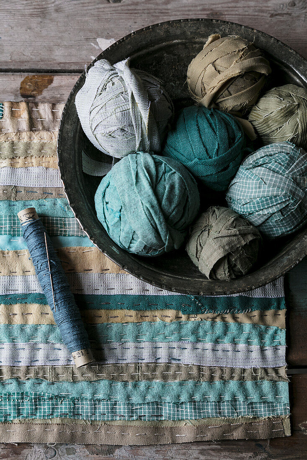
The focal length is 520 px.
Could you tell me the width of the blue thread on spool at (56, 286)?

1.8cm

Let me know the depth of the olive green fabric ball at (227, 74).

34.0cm

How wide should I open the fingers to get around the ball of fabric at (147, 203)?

6.4cm

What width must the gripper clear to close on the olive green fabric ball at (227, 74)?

5.5cm

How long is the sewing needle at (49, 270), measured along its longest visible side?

5.8cm

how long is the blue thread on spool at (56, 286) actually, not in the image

12.0cm

